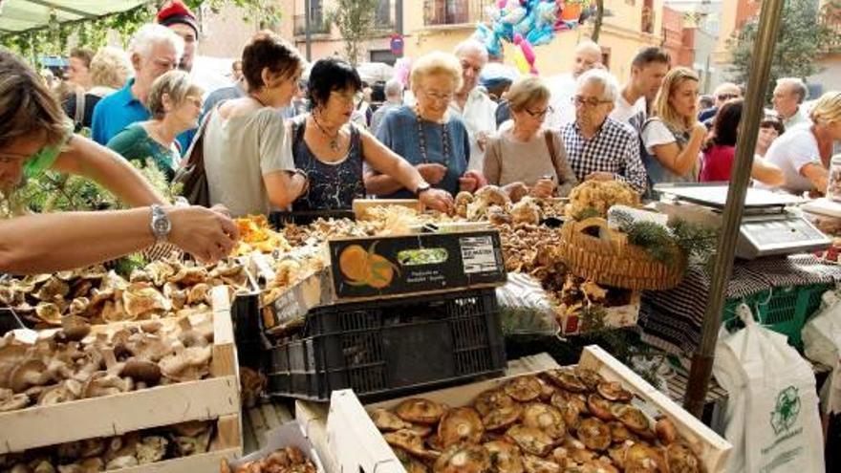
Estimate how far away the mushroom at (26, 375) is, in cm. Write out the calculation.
Edges: (8, 383), (49, 372)
True size ≈ 10.0 cm
Size in the image = √((49 − 8)² + (383 − 372)²) = 42 px
Focal length ≈ 590 px
Depth = focal length × true size ÷ size in the image = 590 × 10.0 ÷ 42 = 140.5 cm
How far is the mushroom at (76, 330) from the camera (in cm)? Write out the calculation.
Edges: (62, 328), (90, 328)
True size ≈ 7.8 cm
Size in the image = 90 − 62 = 28 px
Depth = focal length × true size ÷ size in the image = 590 × 7.8 ÷ 28 = 164.4 cm
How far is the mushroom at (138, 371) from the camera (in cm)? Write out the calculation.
Edges: (122, 366), (161, 377)
True size ≈ 9.6 cm
Size in the image = √((161 − 122)² + (377 − 366)²) = 41 px
Depth = focal length × true size ÷ size in the image = 590 × 9.6 ÷ 41 = 138.1 cm
